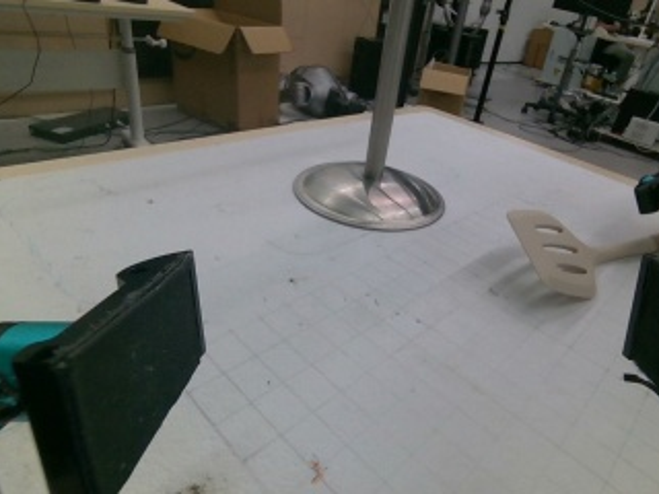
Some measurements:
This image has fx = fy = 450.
Input: Taking point x=211, y=322 as the reference, how far behind it is point x=583, y=85 in depth? Answer in cm. Roughly is fine.
Output: about 312 centimetres
Input: At what distance from the camera does point x=417, y=231 appear? Answer in cm. Roughly is fine.
Output: about 39 centimetres
Input: Kindly provide the distance between point x=583, y=85 and point x=211, y=322. Answer in cm. Roughly is fine.
Output: about 400 centimetres
Input: quick q: point x=303, y=77 farther from cam than point x=437, y=217? Reply YES or NO.
Output: YES
Input: Give the depth of point x=23, y=29 relative to the camera. Answer in cm. Roughly is fine.
Output: about 175 centimetres
